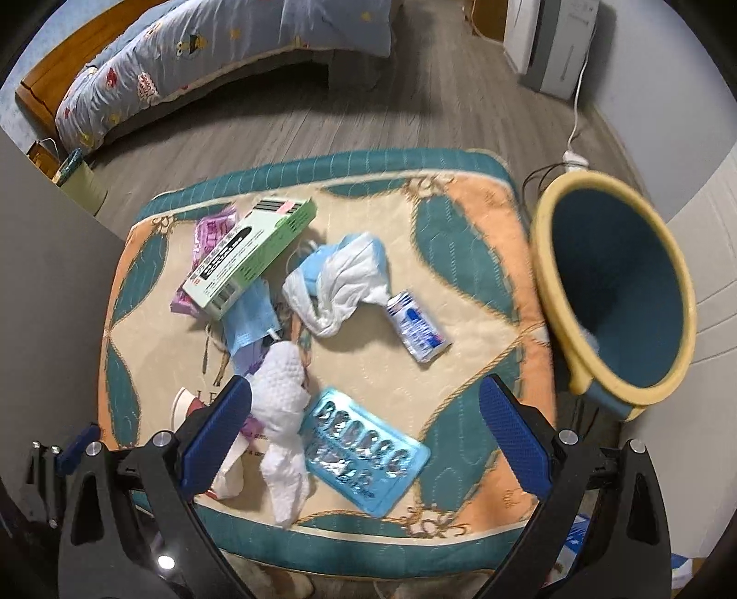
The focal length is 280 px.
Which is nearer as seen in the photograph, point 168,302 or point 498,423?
point 498,423

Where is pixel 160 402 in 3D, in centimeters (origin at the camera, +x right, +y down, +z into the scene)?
(-21.5, 10.6, 22.8)

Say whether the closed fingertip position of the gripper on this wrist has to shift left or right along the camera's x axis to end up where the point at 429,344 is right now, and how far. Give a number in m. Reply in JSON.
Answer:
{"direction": "right", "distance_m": 0.047}

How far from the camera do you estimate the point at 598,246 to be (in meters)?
0.303

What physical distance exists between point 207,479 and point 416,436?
16.1 cm

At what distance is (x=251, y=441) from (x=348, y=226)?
8.49 inches

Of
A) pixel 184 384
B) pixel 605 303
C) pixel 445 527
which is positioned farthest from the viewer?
pixel 605 303

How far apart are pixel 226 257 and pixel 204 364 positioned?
10.7cm

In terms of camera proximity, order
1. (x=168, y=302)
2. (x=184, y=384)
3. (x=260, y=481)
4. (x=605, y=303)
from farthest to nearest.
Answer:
(x=605, y=303) → (x=168, y=302) → (x=184, y=384) → (x=260, y=481)

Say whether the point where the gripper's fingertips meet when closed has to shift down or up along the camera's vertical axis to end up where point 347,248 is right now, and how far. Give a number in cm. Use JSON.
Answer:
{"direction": "up", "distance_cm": 7.6}

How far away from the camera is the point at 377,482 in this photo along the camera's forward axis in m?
0.177

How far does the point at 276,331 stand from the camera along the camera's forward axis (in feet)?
0.771

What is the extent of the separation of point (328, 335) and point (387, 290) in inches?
2.36

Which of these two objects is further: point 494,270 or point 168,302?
point 168,302

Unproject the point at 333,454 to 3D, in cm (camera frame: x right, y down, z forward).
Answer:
(-2.4, 11.4, 19.1)

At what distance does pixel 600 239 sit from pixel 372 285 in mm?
348

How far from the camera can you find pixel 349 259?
0.204m

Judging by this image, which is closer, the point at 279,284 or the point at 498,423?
the point at 498,423

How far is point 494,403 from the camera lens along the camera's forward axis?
0.316ft

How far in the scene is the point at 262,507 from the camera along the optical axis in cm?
18.4

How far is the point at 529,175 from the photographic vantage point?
54.7 centimetres

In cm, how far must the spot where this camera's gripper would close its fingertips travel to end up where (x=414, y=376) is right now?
9.2

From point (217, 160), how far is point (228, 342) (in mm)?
726

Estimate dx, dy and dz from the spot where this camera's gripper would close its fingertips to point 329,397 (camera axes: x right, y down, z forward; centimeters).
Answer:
(-2.9, 3.8, 8.3)

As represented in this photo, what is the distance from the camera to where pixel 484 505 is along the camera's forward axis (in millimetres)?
160

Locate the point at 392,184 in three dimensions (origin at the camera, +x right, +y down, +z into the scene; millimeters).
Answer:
(27, -116, 262)

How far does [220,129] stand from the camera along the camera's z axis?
0.746 m
